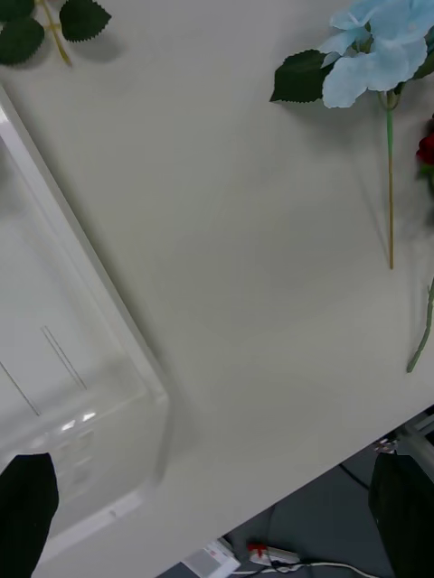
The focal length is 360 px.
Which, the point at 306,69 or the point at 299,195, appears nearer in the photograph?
the point at 306,69

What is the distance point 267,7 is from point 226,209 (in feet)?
0.618

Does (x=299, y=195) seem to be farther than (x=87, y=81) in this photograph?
Yes

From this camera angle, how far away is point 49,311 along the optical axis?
0.321m

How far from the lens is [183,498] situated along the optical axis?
1.334 feet

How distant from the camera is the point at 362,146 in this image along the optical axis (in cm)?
37.3

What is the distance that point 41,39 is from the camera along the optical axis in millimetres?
283

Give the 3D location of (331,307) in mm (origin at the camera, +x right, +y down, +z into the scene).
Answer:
(132, 21, 403)

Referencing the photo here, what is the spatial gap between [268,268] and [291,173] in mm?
100

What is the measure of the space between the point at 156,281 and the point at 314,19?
0.966 feet

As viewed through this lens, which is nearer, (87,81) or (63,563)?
(87,81)

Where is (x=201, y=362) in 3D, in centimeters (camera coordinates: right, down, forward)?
(-1.5, 7.8, 37.8)

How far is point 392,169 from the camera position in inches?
15.24

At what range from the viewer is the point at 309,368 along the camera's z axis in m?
0.412

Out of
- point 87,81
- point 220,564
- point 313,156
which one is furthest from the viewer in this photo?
point 220,564

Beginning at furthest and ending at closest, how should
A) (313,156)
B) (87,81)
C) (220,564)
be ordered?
(220,564)
(313,156)
(87,81)

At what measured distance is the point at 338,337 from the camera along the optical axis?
413 mm

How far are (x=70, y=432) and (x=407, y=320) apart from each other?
0.400 metres

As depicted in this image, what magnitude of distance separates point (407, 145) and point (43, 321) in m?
0.417

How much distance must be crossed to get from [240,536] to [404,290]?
1382 millimetres

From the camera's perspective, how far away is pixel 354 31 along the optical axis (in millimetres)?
274

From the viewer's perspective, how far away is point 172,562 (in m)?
0.420

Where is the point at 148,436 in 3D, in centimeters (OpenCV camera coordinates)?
(-5.6, 12.5, 29.8)
